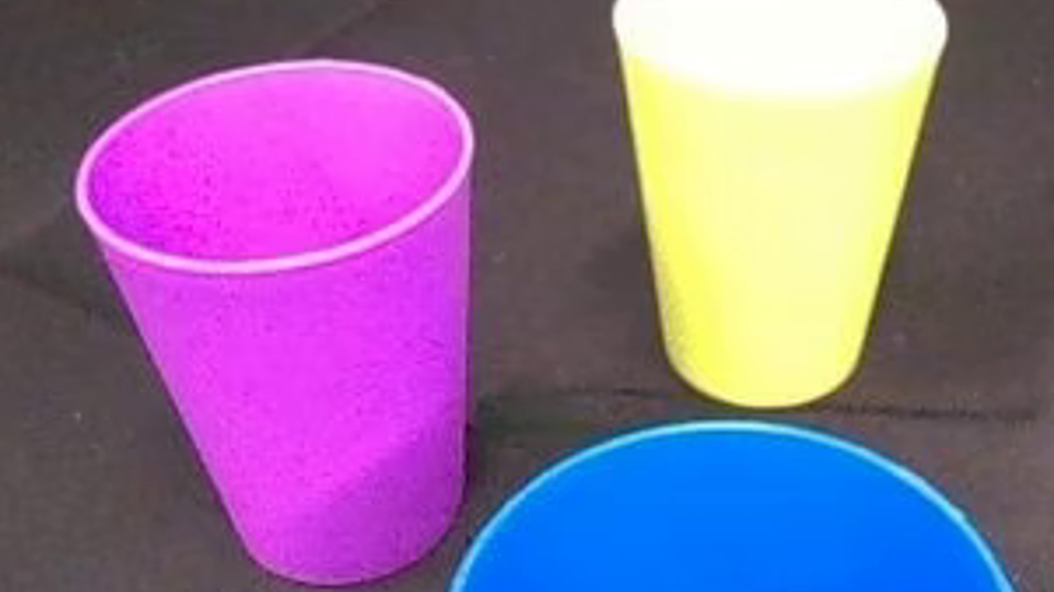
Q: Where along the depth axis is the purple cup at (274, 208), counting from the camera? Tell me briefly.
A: Somewhere near 0.261 metres.
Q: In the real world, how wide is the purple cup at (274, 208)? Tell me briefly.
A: My estimate is 0.055 metres.
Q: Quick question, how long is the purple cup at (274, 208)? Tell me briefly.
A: It's about 0.092 metres long.
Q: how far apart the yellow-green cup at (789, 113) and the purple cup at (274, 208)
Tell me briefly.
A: Roughly 0.099 metres.
